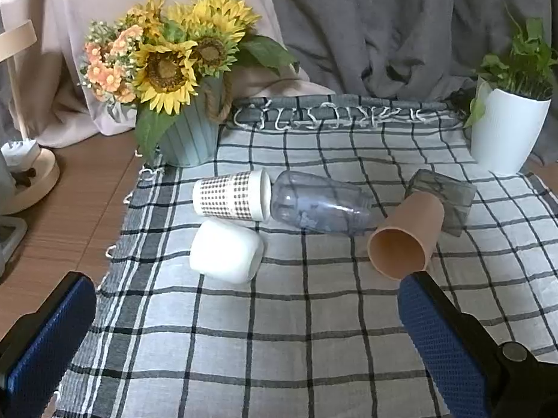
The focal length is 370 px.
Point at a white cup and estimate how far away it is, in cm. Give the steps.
Location: (225, 250)
Edge pixels: (217, 279), (235, 224)
Apparent size = √((235 - 217)² + (279 - 224)²) = 58 px
Real size ≈ 6.1 cm
Depth = focal length · real size / apparent size = 370 · 6.1 / 58 = 38.9 cm
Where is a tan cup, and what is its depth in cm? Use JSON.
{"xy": [402, 245], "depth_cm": 40.2}
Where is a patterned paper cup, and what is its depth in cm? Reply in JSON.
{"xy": [236, 197], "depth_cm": 45.9}
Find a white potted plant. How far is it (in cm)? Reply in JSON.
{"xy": [515, 86], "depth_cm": 47.8}
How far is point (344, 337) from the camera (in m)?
0.34
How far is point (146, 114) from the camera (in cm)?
48.9
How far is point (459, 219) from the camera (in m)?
0.42
